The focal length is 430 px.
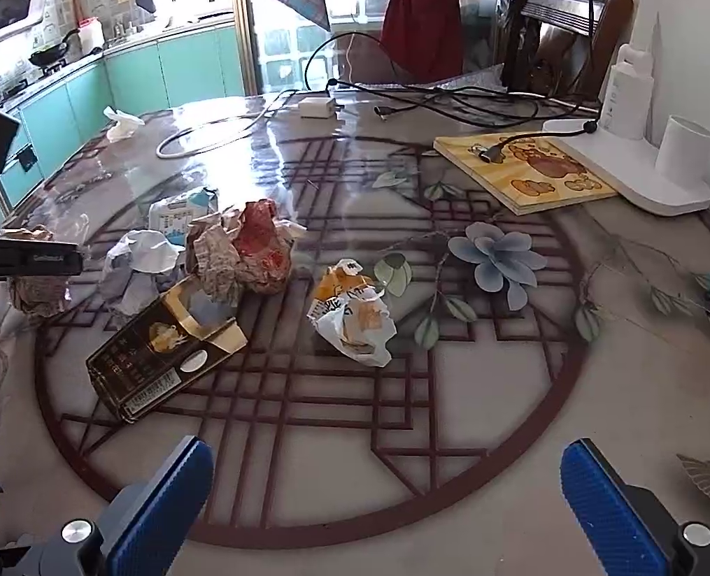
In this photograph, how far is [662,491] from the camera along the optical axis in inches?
6.18

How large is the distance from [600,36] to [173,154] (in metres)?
0.66

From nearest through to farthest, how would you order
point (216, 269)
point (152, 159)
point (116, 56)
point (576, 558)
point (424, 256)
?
point (576, 558) < point (216, 269) < point (424, 256) < point (152, 159) < point (116, 56)

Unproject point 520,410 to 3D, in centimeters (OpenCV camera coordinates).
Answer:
(8.5, 6.3, 20.5)

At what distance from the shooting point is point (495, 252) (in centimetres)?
30.3

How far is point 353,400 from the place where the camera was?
0.22 m

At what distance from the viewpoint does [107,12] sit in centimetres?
236.0

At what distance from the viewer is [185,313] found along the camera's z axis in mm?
246

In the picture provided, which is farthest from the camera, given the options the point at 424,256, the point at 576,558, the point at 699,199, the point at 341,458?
the point at 699,199

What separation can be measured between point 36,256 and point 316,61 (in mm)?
1063

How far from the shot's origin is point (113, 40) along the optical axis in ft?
7.75

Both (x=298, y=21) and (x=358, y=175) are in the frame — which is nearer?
(x=358, y=175)

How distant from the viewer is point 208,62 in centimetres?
229.9

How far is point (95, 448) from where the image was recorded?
7.91 inches

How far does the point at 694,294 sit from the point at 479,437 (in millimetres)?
223

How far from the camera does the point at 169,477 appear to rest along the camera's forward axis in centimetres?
8.5

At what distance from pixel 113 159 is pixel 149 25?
9.171 feet

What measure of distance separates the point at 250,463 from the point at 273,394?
42 millimetres

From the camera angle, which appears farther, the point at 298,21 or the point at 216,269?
the point at 298,21

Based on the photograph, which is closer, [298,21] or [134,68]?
[298,21]

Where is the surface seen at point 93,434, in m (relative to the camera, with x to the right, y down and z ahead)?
(-0.155, 0.081, 0.208)

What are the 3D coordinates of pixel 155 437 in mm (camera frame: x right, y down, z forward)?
(-110, 79, 207)

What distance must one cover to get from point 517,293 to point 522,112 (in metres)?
0.39
